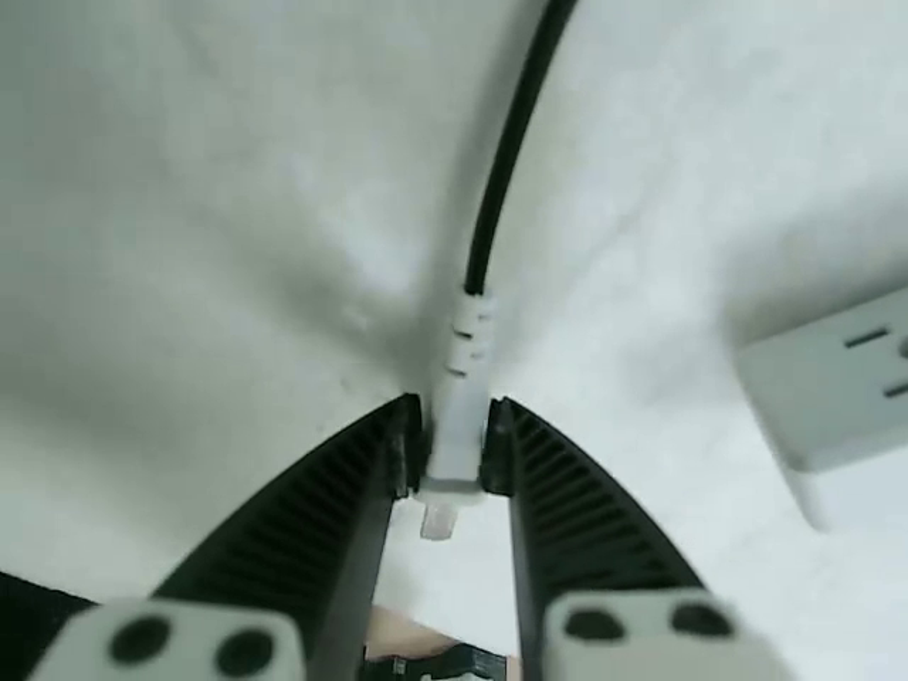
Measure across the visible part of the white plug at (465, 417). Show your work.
Physical size ≈ 1.1 cm
Edge pixels: (430, 412), (486, 420)
Size in the image = √((486 - 430)² + (420 - 412)²) = 57 px
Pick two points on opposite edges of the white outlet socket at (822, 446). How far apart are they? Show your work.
Physical size ≈ 3.3 cm
Edge pixels: (822, 319), (822, 528)
Size in the image = 528 - 319 = 209 px
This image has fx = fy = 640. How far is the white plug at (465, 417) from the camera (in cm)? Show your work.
Depth = focal length · physical size / size in the image = 640 · 1.1 / 57 = 12.4 cm
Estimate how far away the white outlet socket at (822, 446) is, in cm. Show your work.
Depth = focal length · physical size / size in the image = 640 · 3.3 / 209 = 10.1 cm
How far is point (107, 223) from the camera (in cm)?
11.1
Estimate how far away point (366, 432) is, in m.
0.114
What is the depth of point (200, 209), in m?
0.108
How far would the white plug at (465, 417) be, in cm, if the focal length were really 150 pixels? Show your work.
Depth = focal length · physical size / size in the image = 150 · 1.1 / 57 = 2.9 cm
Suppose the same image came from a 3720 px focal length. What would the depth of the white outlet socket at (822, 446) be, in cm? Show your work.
Depth = focal length · physical size / size in the image = 3720 · 3.3 / 209 = 58.7 cm
